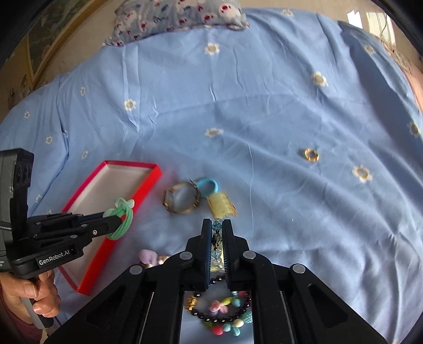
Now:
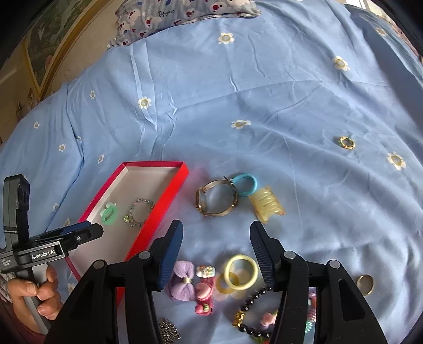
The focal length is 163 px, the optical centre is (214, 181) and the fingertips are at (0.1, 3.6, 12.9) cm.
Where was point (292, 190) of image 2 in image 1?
[247, 195]
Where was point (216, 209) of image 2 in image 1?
[181, 207]
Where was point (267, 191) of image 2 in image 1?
[223, 195]
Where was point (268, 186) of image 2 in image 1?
[225, 191]
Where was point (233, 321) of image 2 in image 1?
[186, 305]
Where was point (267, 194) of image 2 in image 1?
[222, 197]
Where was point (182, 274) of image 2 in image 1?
[146, 261]
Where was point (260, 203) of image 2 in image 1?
[216, 204]
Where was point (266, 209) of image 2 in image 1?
[220, 210]
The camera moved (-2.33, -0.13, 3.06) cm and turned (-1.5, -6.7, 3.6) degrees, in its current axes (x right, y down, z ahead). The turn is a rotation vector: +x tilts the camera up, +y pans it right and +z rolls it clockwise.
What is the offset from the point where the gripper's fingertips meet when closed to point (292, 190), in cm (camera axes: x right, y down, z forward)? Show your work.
In image 1: (247, 195)
Lens distortion: too large to triangulate
Estimated depth: about 18.4 cm
Right of the camera: about 9.6 cm
Down from the camera: about 1.0 cm
From the fingertips = (right, down, depth) - fingertips = (9.6, 1.0, 18.4) - (0.1, 3.6, 12.9) = (9.5, -2.6, 5.5) cm
Between the fingers? no
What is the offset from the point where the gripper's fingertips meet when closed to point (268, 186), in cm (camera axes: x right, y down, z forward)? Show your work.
In image 1: (225, 191)
Lens distortion: too large to triangulate
Estimated depth: about 20.6 cm
Right of the camera: about 7.1 cm
Down from the camera: about 0.7 cm
From the fingertips = (right, down, depth) - fingertips = (7.1, 0.7, 20.6) - (0.1, 3.6, 12.9) = (7.0, -2.9, 7.7) cm
Between the fingers? no
